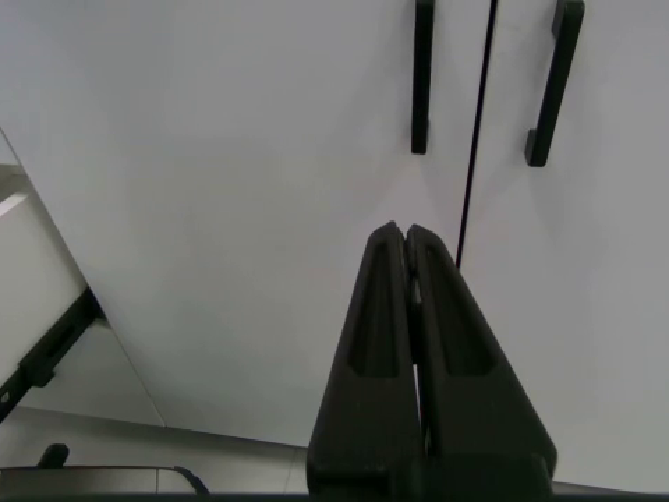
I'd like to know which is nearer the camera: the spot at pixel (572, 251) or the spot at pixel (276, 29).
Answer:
the spot at pixel (276, 29)
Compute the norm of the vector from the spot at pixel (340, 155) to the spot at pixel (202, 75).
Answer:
around 113 millimetres
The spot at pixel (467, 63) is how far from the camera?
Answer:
around 288 millimetres
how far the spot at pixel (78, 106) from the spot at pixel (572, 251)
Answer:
around 412 millimetres
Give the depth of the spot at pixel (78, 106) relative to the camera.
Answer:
around 372 millimetres
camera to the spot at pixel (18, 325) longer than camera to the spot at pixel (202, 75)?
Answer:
yes
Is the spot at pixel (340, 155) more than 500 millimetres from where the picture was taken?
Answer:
no
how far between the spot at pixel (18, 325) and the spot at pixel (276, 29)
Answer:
around 386 millimetres
